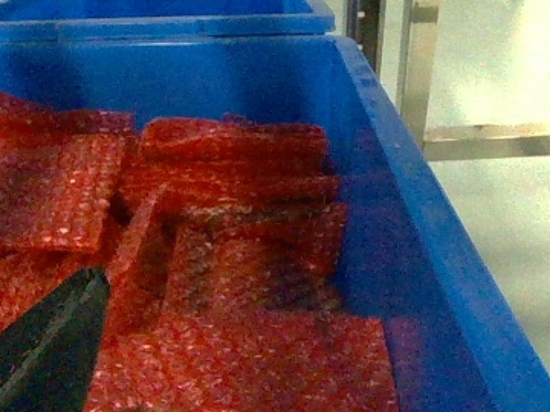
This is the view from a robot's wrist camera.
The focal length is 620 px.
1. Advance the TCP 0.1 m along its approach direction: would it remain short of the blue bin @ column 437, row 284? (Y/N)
N
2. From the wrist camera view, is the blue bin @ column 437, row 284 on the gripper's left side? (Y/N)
N
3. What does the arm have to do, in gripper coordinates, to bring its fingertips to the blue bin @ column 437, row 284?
right: 0.035 m, down: 0.067 m, forward: 0.072 m
